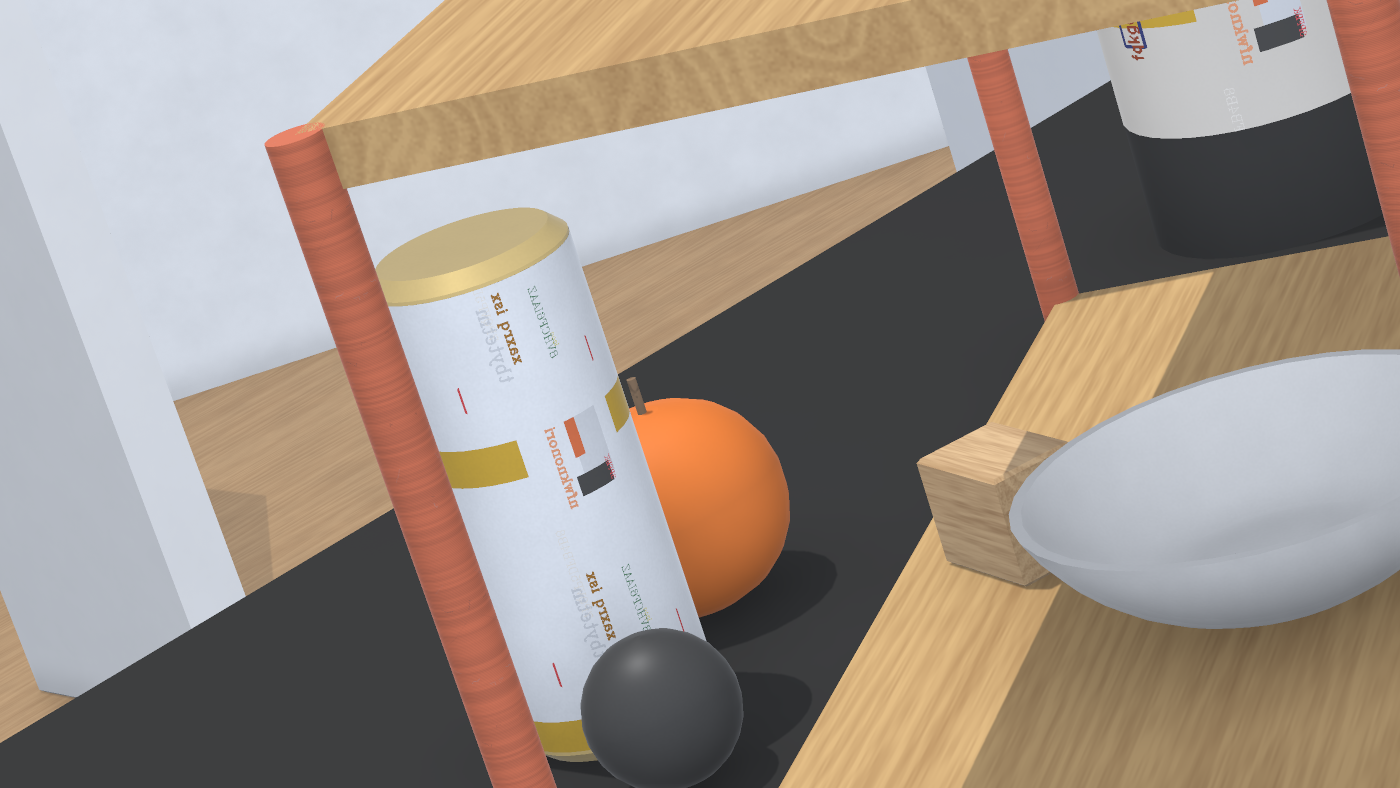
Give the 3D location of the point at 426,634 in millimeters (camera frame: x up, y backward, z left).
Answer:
(-68, -1138, 77)

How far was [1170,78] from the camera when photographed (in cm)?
121.2

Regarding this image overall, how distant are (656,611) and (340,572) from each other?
0.223 meters

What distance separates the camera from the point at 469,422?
3.229 ft

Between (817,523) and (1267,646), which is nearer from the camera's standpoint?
(1267,646)

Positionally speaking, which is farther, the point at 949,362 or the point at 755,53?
the point at 949,362

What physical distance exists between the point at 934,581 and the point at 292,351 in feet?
11.620

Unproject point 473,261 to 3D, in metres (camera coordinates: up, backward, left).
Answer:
(0.032, -0.977, 0.055)

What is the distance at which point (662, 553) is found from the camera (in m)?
1.011

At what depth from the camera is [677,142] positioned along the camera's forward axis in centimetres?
450.4

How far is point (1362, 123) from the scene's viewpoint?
27.64 inches

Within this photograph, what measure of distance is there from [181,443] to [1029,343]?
2334 millimetres

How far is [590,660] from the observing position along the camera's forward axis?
1.003 metres

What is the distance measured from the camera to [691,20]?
75.8 centimetres

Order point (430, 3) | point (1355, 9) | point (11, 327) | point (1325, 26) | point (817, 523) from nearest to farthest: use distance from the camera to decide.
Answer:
point (1355, 9), point (817, 523), point (1325, 26), point (11, 327), point (430, 3)

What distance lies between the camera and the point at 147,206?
4.462 m

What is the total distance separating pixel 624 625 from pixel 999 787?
0.136m
